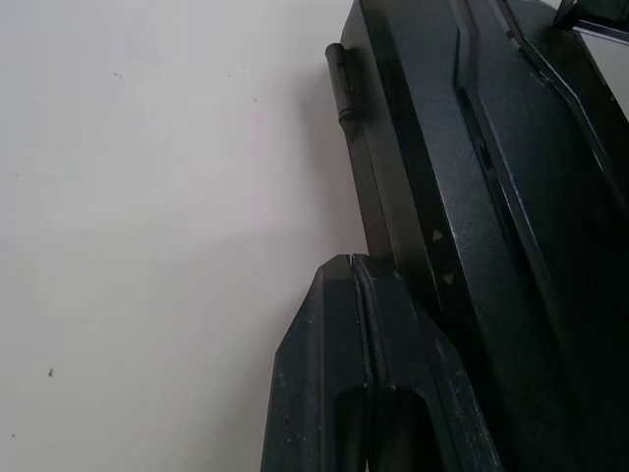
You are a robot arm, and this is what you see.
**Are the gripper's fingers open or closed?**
Closed, or very nearly so.

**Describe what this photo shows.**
A black object that looks like a plastic case, with raised ridges and a rounded hinge-like part along its edge, lies on a white surface. The dark fingers of a gripper reach in from the bottom of the view. The white surface has a few small dark specks on it.

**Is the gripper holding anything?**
No, there is nothing held between its fingers.

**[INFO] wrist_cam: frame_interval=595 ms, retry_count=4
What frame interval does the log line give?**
The log line gives a frame interval of 595 ms.

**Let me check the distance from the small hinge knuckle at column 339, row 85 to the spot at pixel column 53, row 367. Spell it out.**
four inches

